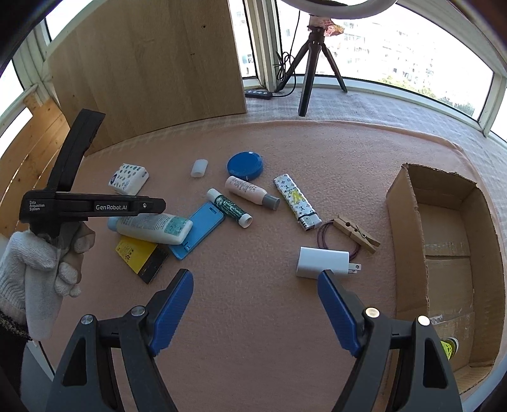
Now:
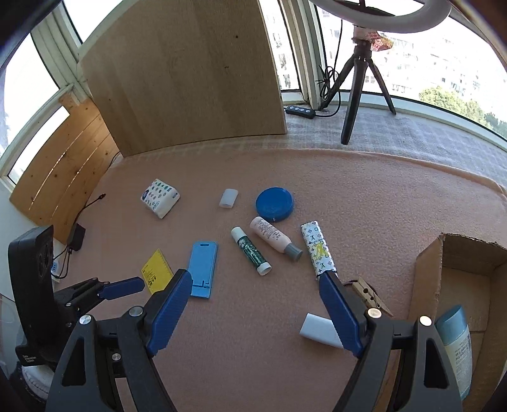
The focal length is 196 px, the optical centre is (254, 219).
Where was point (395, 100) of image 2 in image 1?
[346, 80]
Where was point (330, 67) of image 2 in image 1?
[285, 53]
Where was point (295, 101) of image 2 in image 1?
[252, 87]
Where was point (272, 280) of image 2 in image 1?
[255, 232]
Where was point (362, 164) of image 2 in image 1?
[320, 129]
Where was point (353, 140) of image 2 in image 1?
[309, 113]
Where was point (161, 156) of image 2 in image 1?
[124, 147]
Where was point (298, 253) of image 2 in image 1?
[276, 200]
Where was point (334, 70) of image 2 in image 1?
[290, 55]
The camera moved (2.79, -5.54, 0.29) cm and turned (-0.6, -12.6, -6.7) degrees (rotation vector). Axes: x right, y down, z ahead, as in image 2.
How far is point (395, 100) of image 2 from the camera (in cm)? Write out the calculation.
Match in image 1: (346, 80)
Lens distortion: too large to triangulate
Estimated depth ≈ 31.1 cm
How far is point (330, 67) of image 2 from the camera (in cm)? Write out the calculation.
Match in image 1: (285, 53)
Lens distortion: too large to triangulate
Estimated depth ≈ 27.6 cm
